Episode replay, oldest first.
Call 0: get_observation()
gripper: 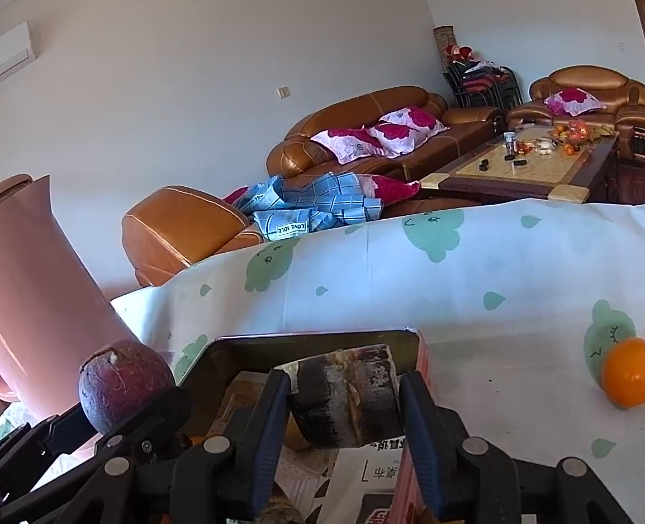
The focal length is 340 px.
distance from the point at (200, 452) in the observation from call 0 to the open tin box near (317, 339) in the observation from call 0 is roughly 13 cm
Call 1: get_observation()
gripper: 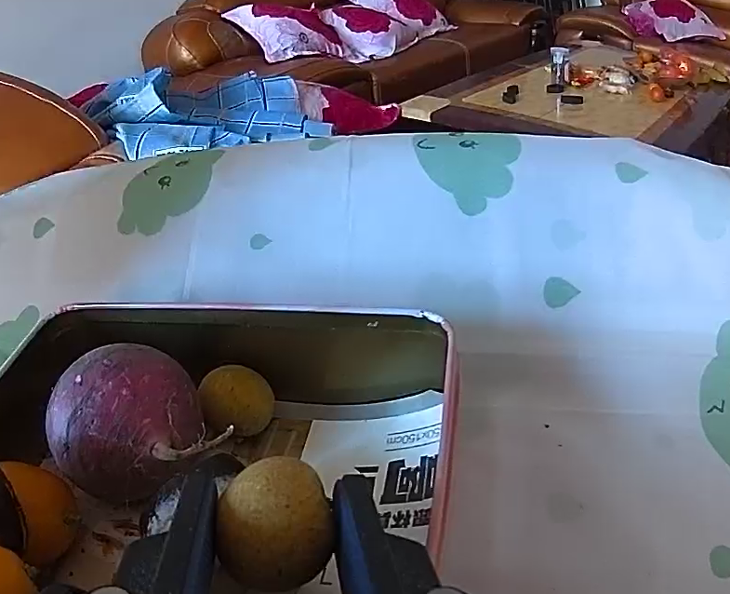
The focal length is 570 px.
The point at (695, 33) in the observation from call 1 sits 253 cm from the camera.
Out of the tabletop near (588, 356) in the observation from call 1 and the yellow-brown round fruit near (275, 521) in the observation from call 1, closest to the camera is the yellow-brown round fruit.
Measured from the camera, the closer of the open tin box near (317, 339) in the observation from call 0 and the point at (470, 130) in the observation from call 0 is the open tin box near (317, 339) in the observation from call 0.
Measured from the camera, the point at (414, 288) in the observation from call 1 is 22 cm away.
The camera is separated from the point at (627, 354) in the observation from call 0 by 12 cm.
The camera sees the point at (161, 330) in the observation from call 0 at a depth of 32 cm.
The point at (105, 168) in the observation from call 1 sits 27 cm from the camera.
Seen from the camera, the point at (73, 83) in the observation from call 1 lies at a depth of 211 cm.
